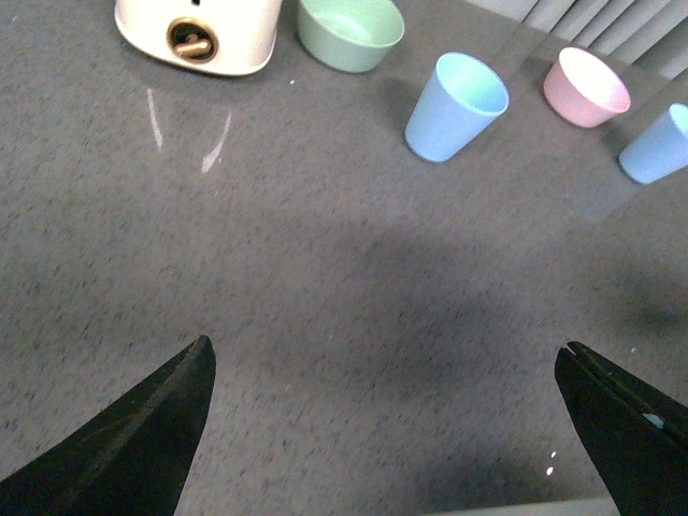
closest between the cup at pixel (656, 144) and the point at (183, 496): The point at (183, 496).
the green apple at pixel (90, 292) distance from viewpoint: Not in this picture.
